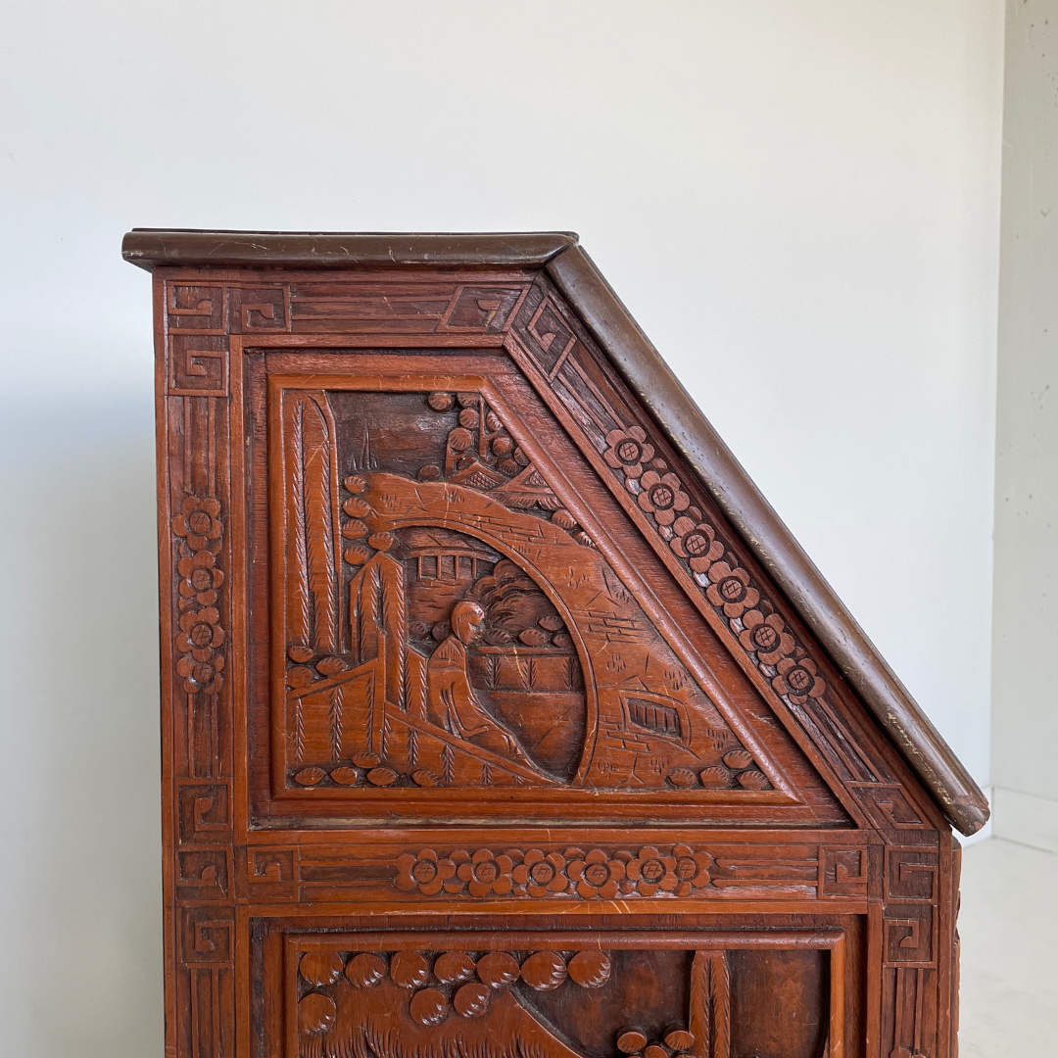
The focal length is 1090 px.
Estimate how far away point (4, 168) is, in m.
0.820
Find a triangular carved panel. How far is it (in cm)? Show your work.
Pixel: (493, 608)
Edges: (268, 456), (836, 820)
Span in pixels = sqrt((836 - 268)^2 + (820 - 456)^2) = 675 px
Physical span ≈ 37.5 cm
Distance from the camera = focal length * physical span / span in pixels = 1090 * 37.5 / 675 = 60.6 cm
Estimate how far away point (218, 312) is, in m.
0.588
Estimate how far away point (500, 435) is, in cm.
60.0
